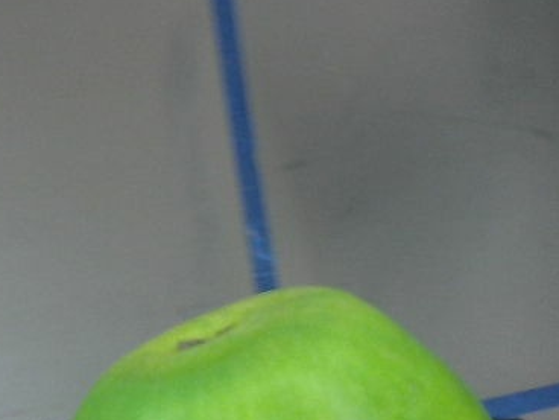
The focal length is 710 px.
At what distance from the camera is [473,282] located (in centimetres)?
31.3

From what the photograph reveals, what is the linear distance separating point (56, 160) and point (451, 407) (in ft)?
0.648

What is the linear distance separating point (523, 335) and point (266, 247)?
11.9 centimetres

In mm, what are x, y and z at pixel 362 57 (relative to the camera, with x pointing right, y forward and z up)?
(35, 302, 65)

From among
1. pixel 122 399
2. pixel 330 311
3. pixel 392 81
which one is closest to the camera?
pixel 122 399

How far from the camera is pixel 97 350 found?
11.27 inches

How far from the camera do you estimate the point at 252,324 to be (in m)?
0.151

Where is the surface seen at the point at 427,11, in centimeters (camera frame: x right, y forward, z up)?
(6.3, 30.7, 8.5)

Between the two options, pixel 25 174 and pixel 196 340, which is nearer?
pixel 196 340

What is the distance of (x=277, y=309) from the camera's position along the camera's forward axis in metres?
0.163

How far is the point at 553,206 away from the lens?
0.319 meters

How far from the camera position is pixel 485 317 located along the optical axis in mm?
315

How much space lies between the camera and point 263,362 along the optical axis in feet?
0.449

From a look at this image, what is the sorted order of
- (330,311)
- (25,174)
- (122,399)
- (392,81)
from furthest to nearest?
(392,81), (25,174), (330,311), (122,399)

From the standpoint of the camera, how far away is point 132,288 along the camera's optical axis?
288 millimetres

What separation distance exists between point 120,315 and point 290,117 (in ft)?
0.356

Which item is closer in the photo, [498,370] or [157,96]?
[157,96]

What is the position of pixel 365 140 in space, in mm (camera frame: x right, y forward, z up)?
(36, 303, 30)

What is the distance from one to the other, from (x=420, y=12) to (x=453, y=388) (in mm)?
201

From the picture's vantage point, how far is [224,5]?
0.957 feet

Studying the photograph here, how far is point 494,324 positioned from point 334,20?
148mm

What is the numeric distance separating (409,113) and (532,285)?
93mm

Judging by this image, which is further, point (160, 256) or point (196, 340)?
point (160, 256)
